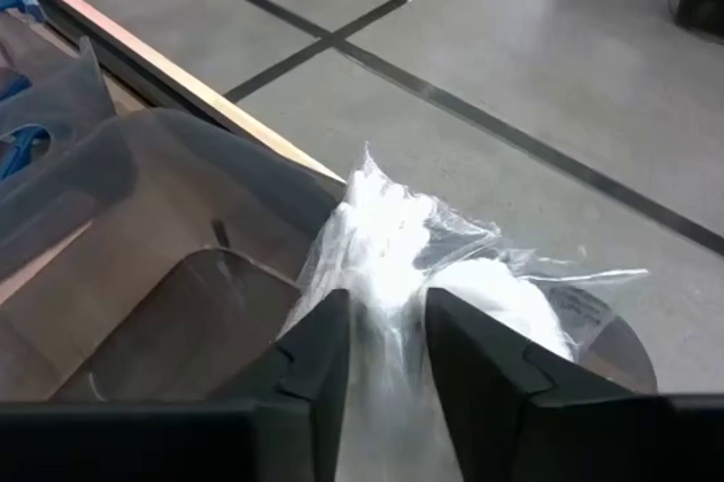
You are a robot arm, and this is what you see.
Q1. What tool-frame translation puts the tip on the white packet located at column 431, row 273? Use millimetres. A rough figure will do.
A1. right by 10, up by 7, forward by 8

